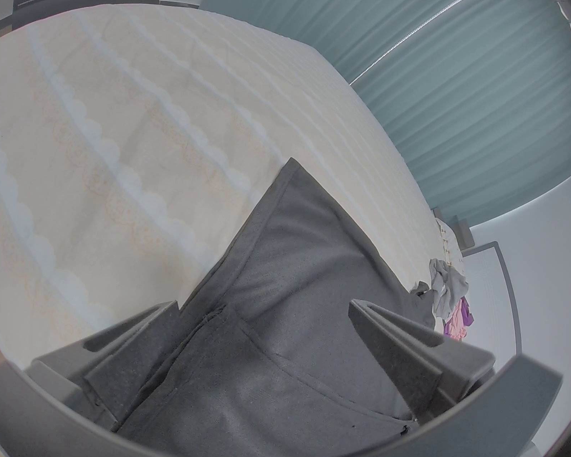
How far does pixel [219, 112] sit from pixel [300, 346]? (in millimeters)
~252 millimeters
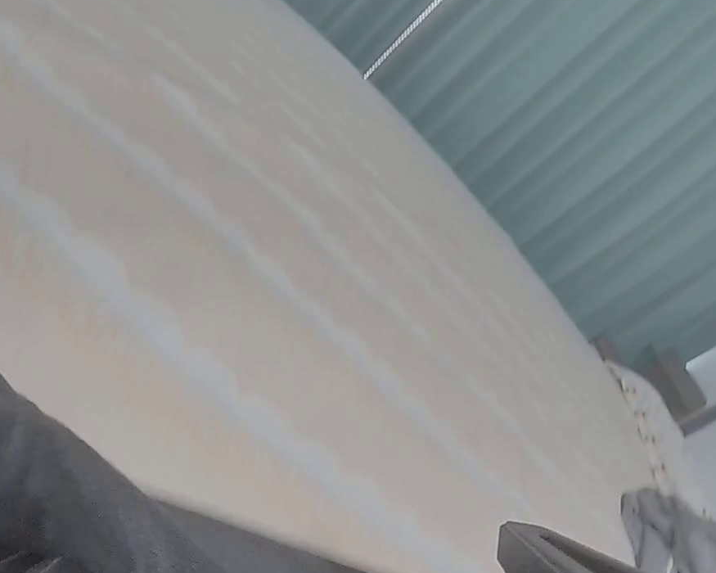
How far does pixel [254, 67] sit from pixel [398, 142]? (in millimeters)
~378 millimeters
